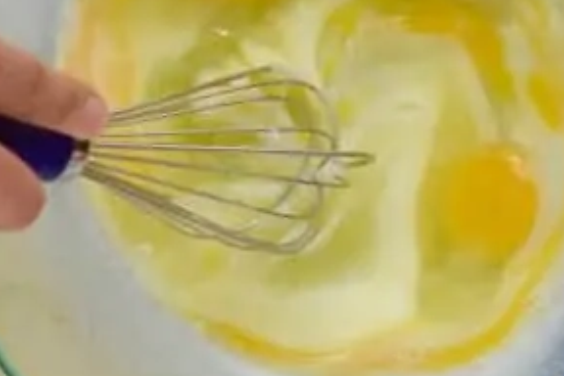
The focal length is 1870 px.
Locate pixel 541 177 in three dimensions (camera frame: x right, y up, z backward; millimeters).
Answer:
(130, 5, -931)

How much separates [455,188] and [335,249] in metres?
0.07

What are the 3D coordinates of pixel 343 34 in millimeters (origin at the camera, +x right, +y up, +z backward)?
(32, 79, -963)

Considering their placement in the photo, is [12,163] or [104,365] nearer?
[12,163]

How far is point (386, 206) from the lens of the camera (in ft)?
3.07

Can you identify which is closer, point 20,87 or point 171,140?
point 20,87

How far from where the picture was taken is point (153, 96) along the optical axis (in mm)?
940

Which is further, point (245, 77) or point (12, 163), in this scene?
point (245, 77)

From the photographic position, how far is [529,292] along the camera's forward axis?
3.00ft

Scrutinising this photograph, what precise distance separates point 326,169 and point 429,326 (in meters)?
0.09

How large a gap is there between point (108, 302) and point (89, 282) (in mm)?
13

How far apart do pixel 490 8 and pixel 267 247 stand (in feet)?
0.58

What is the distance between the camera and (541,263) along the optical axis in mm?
919

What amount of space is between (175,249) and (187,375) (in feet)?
0.21

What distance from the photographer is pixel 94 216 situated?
0.91 m

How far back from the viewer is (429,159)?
94 centimetres

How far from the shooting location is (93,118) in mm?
653

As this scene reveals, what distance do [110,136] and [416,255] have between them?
17 cm

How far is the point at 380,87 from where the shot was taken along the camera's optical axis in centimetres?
96

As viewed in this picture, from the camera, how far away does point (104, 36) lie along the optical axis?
0.93 meters

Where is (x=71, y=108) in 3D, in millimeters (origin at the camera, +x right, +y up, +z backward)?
(-72, 27, -641)
